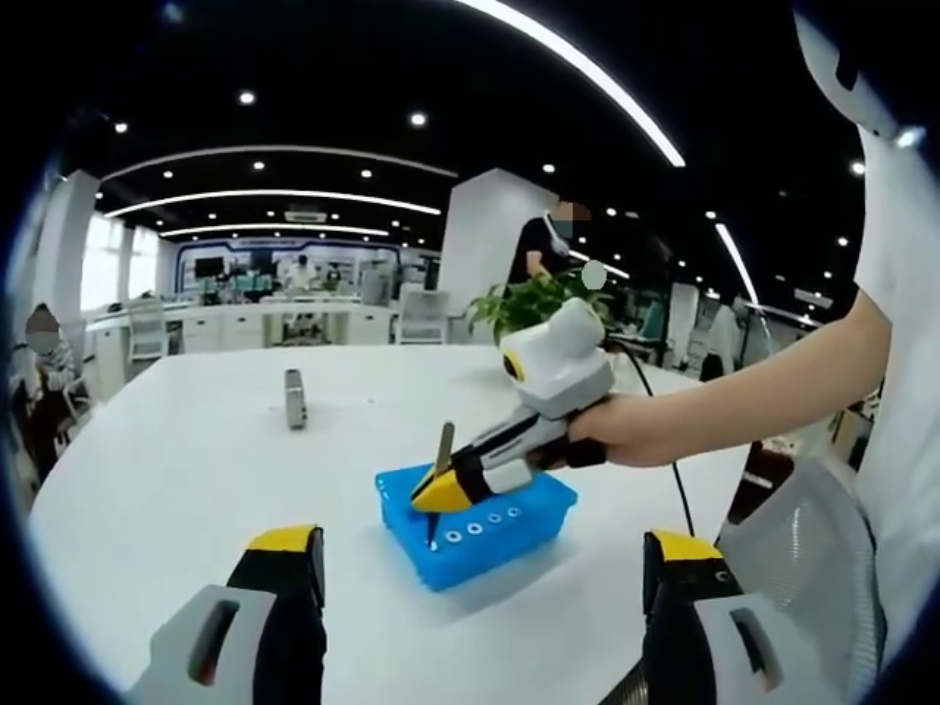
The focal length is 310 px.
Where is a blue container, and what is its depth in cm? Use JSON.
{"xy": [547, 498], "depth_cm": 31.2}
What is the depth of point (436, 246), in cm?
496.9
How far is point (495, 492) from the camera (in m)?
0.213
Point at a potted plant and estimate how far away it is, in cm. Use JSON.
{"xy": [533, 300], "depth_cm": 73.3}
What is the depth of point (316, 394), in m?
0.572
